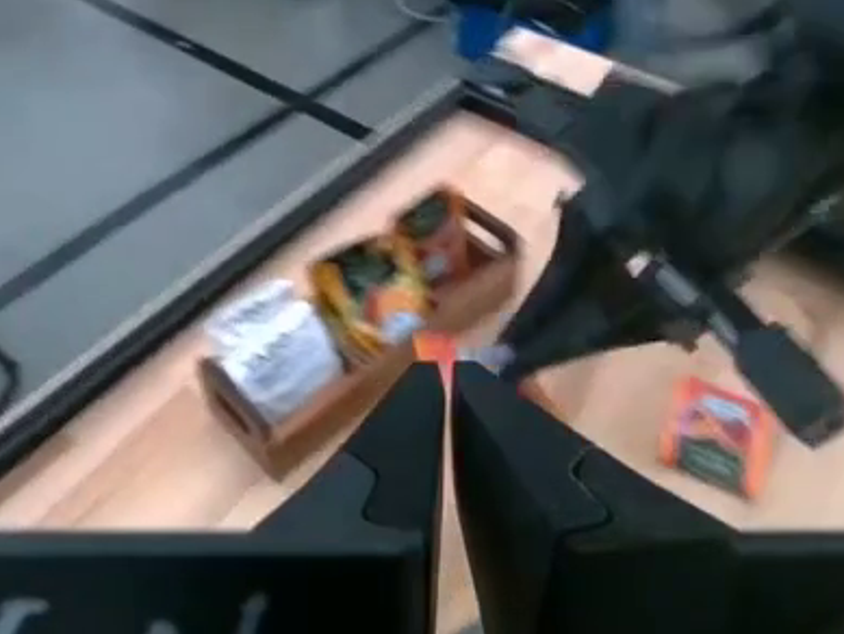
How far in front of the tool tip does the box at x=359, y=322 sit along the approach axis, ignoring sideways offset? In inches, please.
Counting only the direction the gripper points, the box at x=359, y=322 is ahead of the jaw tips by 13.8 in.
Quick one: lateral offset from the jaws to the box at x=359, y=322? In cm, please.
The horizontal offset in the image from the tool tip to the box at x=359, y=322 is 2.8 cm left.
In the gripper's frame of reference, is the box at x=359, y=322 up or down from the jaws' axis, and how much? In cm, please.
The gripper's vertical error to the box at x=359, y=322, expressed in its own frame, is 14.1 cm down.
